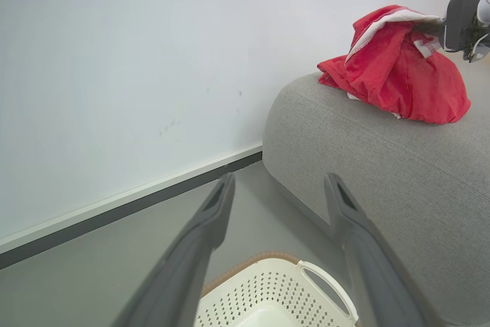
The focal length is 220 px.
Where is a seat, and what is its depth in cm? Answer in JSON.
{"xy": [421, 181], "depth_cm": 32.6}
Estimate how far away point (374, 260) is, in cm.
7.1
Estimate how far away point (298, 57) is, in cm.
64.4
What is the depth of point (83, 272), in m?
0.425
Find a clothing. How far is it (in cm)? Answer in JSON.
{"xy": [398, 84], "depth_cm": 34.9}
